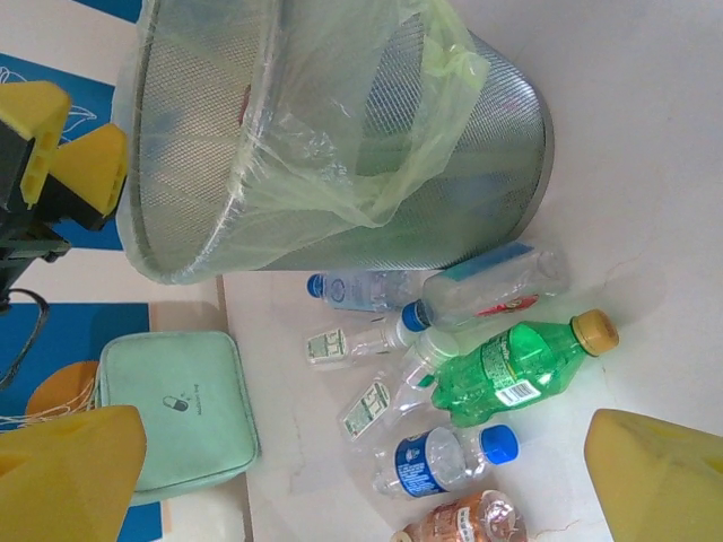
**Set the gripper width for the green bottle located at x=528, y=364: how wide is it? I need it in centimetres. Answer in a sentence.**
The real width of the green bottle located at x=528, y=364 is roughly 5.6 cm.

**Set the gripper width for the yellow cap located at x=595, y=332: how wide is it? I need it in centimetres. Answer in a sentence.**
The real width of the yellow cap located at x=595, y=332 is roughly 2.8 cm.

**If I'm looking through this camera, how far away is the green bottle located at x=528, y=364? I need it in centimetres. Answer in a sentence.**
The camera is separated from the green bottle located at x=528, y=364 by 32.5 cm.

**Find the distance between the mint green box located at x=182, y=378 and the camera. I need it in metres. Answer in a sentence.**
Measured from the camera, the mint green box located at x=182, y=378 is 0.738 m away.

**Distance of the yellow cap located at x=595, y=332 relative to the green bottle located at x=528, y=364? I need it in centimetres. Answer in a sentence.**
The green bottle located at x=528, y=364 and the yellow cap located at x=595, y=332 are 5.1 cm apart.

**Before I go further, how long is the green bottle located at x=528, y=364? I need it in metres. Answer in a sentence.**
End to end, the green bottle located at x=528, y=364 spans about 0.160 m.

